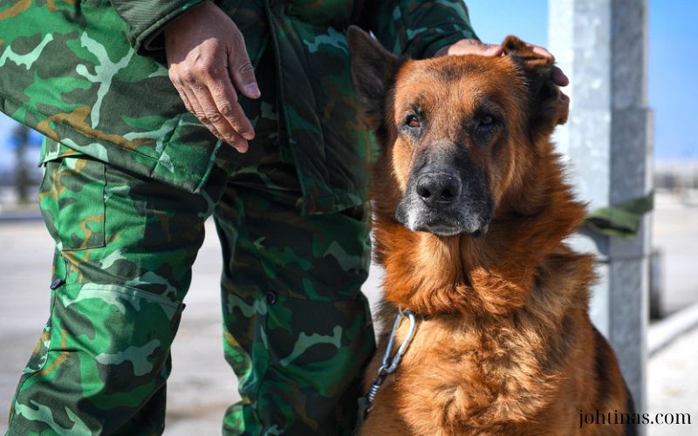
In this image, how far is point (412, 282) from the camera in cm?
251

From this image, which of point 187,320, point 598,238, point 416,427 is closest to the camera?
point 416,427

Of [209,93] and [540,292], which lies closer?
[209,93]

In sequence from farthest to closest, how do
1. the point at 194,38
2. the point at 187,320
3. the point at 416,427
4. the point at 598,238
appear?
the point at 187,320 > the point at 598,238 > the point at 416,427 > the point at 194,38

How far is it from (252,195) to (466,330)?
0.82 metres

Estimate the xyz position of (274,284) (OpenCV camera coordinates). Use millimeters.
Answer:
(-245, 219, 2383)

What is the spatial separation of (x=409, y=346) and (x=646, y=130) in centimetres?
180

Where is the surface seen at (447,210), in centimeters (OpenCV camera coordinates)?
(31, -2, 229)

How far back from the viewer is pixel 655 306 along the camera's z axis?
7.52 metres

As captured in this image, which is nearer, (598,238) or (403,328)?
(403,328)

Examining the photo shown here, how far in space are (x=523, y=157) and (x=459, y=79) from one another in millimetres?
368

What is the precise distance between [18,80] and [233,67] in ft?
1.84

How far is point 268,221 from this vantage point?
7.67 feet

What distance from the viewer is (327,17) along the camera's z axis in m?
2.43

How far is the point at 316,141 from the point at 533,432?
111 centimetres

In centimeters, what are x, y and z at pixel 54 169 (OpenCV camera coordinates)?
(-78, -13, 192)

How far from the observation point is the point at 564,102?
2.61 m

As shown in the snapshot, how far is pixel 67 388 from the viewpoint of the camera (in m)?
1.80

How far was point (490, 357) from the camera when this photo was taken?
90.4 inches

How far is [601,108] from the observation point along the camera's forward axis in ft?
11.0

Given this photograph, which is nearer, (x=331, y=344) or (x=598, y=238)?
(x=331, y=344)

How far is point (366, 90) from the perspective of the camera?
104 inches

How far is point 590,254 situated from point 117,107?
174 cm
